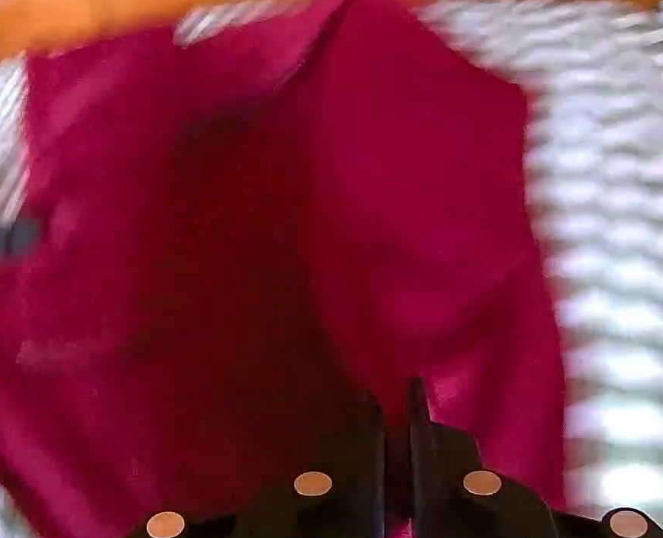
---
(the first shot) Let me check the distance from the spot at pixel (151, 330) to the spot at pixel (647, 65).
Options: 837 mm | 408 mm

408 mm

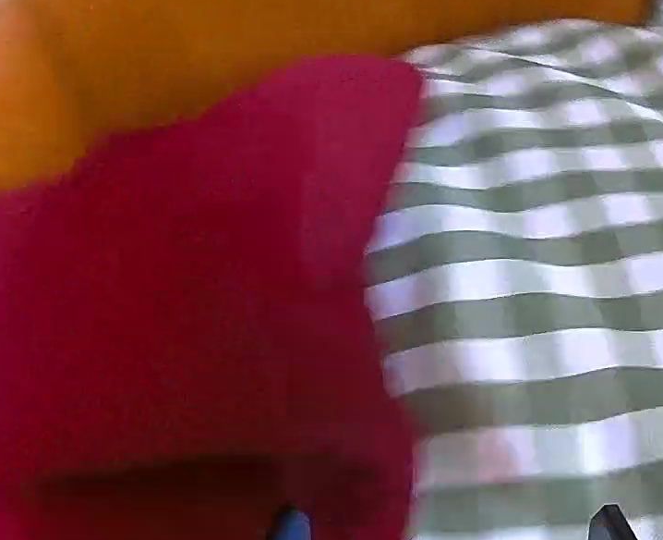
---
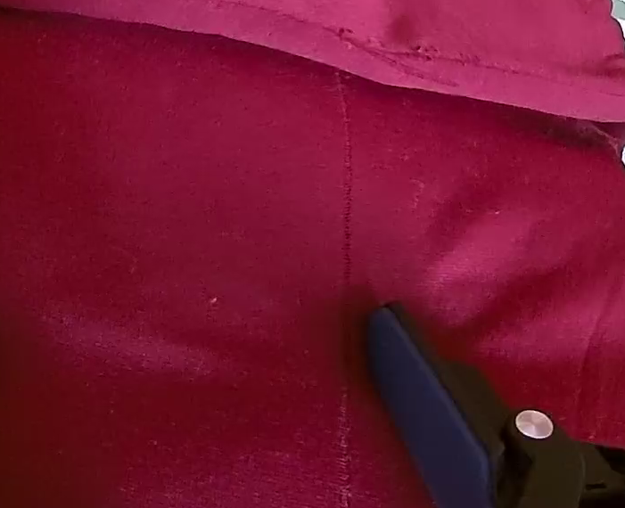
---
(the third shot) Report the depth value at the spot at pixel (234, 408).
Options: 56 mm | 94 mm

94 mm

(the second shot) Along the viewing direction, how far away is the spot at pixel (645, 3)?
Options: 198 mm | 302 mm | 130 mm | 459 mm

302 mm

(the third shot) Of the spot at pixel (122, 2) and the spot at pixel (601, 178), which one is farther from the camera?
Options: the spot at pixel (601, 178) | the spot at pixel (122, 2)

the spot at pixel (601, 178)

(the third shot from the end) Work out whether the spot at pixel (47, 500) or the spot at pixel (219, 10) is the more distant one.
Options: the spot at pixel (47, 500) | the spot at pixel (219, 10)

the spot at pixel (219, 10)

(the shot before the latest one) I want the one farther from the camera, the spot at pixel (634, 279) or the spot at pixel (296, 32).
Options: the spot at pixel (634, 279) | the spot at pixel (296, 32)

the spot at pixel (296, 32)

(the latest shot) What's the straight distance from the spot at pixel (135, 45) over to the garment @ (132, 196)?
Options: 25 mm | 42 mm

42 mm

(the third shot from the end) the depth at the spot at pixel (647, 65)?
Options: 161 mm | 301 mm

301 mm

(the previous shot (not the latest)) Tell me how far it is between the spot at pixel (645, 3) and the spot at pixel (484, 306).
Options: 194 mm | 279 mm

279 mm

